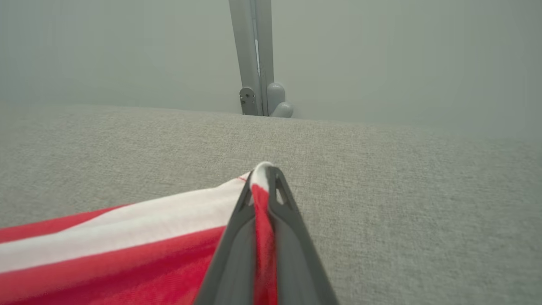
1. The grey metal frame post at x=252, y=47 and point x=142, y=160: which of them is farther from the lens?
It would be the grey metal frame post at x=252, y=47.
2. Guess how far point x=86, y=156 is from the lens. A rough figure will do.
It's 17 cm away.
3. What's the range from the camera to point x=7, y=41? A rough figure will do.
The depth is 50 cm.
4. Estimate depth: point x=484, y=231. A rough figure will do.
I'd say 13 cm.
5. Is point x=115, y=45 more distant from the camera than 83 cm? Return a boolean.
False
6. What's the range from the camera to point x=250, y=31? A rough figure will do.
Roughly 40 cm.
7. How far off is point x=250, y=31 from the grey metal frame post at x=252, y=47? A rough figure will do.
They're about 3 cm apart.
